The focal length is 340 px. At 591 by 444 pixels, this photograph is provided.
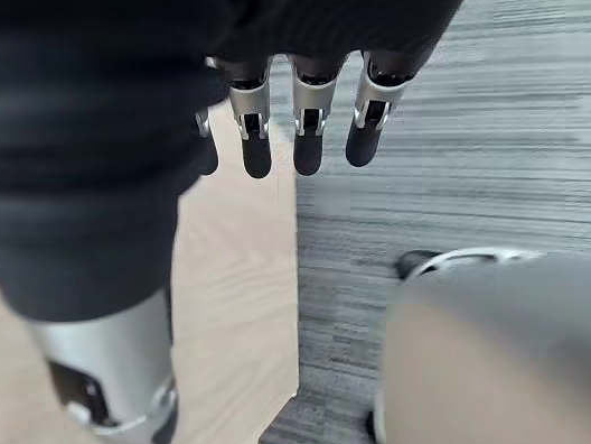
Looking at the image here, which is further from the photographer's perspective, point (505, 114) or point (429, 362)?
point (505, 114)

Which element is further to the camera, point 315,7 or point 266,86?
point 266,86

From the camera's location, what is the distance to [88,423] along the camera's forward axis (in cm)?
7.1

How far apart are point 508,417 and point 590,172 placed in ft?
1.94

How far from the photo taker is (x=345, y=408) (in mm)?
586

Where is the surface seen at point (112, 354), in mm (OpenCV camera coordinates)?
(-36, 26, 63)

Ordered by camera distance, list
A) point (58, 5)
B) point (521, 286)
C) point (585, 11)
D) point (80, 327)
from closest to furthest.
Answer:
1. point (58, 5)
2. point (80, 327)
3. point (521, 286)
4. point (585, 11)

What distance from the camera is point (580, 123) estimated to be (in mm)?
557

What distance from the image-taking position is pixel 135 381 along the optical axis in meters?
0.07

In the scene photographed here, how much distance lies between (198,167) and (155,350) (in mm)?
41

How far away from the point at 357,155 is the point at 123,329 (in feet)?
0.50

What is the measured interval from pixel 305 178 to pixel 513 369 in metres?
0.56

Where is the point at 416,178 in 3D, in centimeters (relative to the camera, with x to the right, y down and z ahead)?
(20.7, -7.3, 60.8)

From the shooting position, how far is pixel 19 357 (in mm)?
144

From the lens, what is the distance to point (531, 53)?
587mm

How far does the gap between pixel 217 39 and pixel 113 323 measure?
5.3cm

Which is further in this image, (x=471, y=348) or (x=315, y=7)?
(x=471, y=348)

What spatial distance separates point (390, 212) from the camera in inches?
24.08

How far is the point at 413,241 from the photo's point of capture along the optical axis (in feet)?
1.95

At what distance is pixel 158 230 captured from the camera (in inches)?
2.38

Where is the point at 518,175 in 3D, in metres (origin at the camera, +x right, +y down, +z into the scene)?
(0.349, -0.071, 0.569)

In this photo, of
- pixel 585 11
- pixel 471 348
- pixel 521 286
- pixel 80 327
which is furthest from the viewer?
pixel 585 11

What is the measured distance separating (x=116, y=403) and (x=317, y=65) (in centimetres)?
11.9
